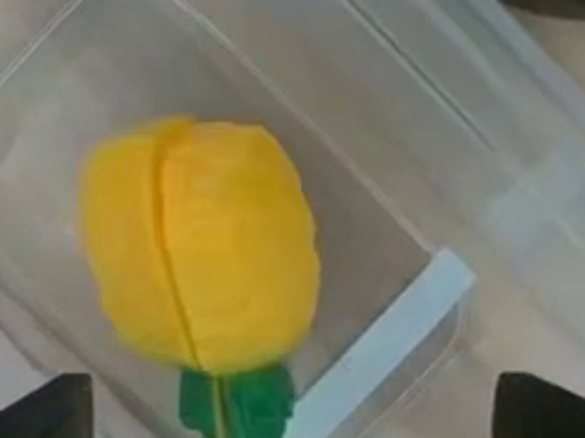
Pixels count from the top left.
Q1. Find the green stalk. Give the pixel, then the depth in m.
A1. 237,409, 0.177 m

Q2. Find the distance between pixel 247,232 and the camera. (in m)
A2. 0.156 m.

